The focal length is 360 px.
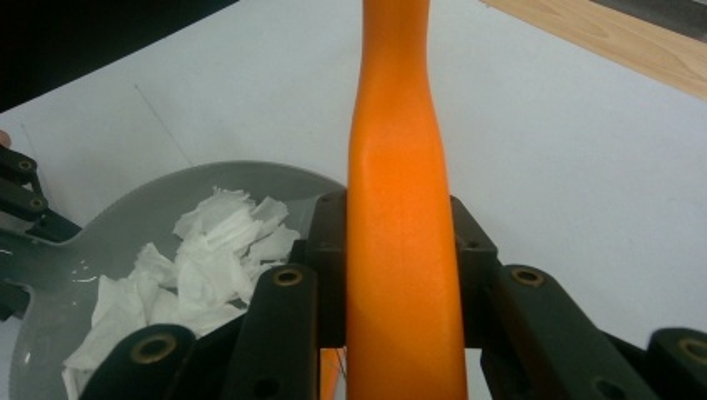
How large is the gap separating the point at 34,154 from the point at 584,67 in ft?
1.417

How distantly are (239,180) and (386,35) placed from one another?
16.3 centimetres

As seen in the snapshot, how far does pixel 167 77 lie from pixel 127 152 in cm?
8.3

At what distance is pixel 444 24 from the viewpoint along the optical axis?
0.320 meters

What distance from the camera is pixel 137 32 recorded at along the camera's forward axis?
0.359 metres

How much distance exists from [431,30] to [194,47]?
216 millimetres

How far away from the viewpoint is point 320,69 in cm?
30.3

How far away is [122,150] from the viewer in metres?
0.274

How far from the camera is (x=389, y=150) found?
0.085 metres

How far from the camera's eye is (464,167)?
0.783 ft

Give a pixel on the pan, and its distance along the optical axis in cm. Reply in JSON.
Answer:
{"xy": [125, 225], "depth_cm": 21.6}

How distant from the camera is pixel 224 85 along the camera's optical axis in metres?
0.303

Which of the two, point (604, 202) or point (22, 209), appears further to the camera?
point (604, 202)

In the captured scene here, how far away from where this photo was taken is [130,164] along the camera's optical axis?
267 mm

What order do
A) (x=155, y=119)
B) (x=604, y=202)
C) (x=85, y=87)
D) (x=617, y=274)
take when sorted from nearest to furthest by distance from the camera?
1. (x=617, y=274)
2. (x=604, y=202)
3. (x=155, y=119)
4. (x=85, y=87)

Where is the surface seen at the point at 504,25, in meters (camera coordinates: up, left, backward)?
(0.150, -0.130, -0.310)

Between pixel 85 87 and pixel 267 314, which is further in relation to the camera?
pixel 85 87

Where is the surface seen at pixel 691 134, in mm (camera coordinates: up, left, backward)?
(43, -221, -235)
